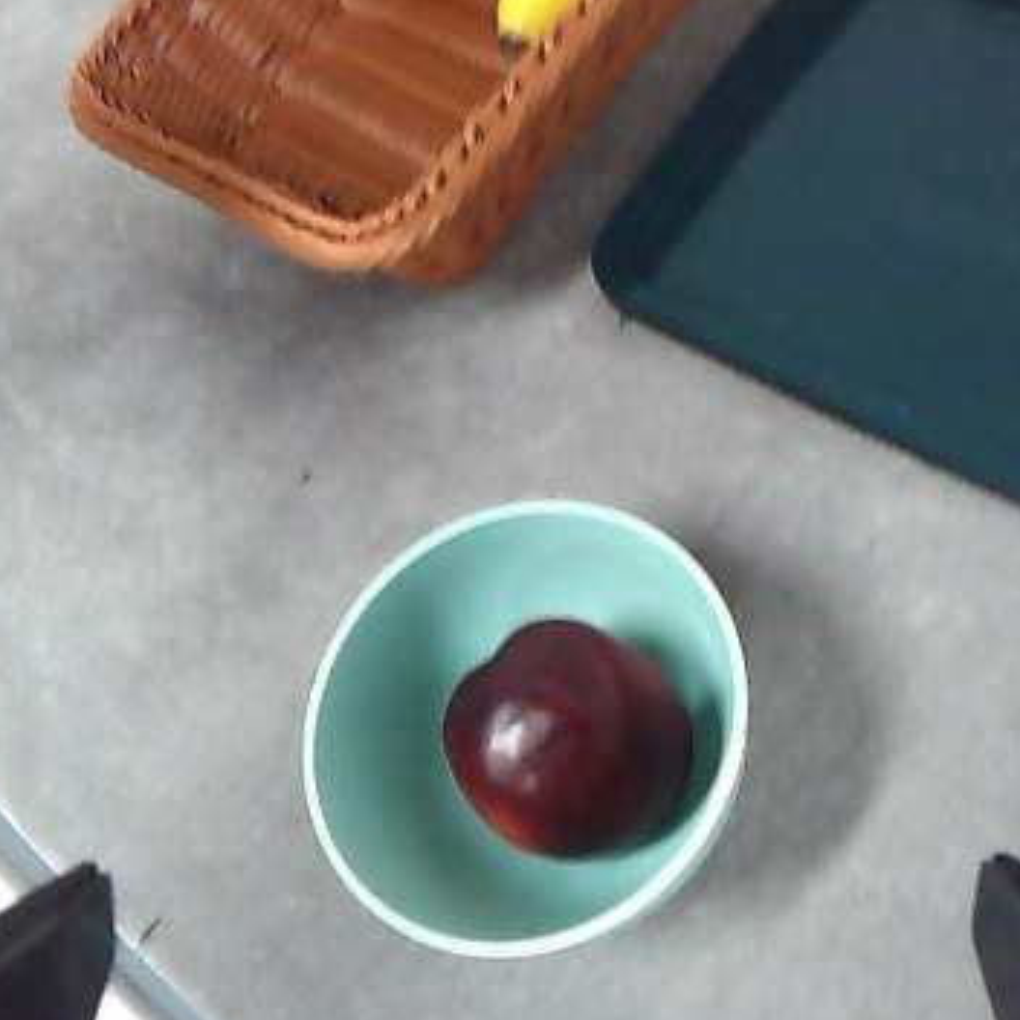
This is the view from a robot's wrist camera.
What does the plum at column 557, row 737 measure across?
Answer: 61 millimeters
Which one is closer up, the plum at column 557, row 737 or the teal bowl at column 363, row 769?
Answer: the plum
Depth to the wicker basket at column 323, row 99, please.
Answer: 517 millimeters
